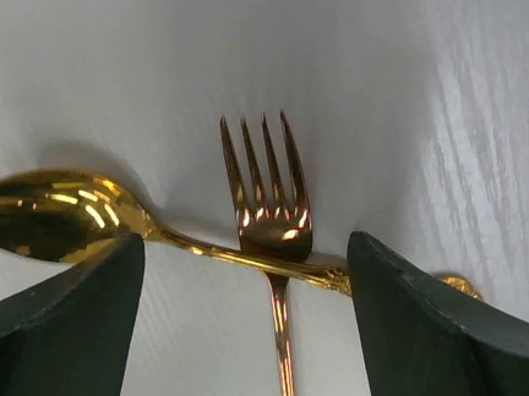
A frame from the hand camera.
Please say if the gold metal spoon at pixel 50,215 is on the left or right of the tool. Left
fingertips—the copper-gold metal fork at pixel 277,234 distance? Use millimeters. 11 millimeters
